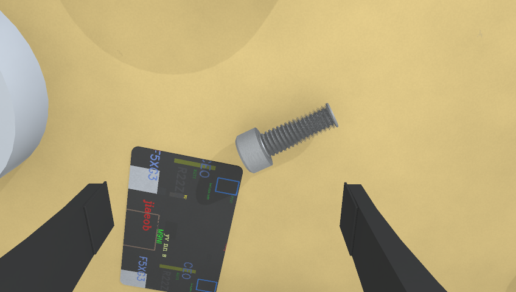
With respect to the gripper tips, the lateral displacement of point (437, 10) is 8cm right.
The off-center distance of the bolt from the gripper centerline is 2cm right.
The card is at a depth of 19cm.
Looking through the wrist camera, the vertical separation between the gripper's forward line and the card is 5cm down.
